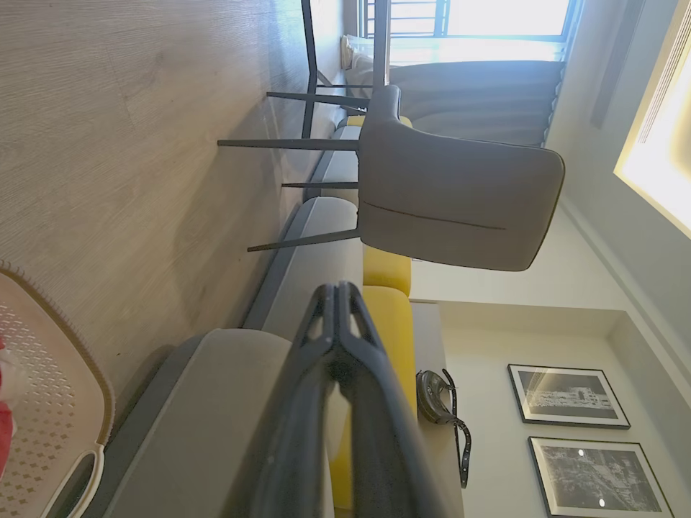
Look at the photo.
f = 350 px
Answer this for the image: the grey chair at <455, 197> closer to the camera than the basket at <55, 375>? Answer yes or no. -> No
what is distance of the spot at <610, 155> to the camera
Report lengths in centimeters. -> Around 313.0 cm
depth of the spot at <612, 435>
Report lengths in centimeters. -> Around 218.9 cm
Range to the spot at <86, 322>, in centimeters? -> Around 58.3 cm
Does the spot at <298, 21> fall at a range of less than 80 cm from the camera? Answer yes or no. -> No
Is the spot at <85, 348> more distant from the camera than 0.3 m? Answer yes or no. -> Yes
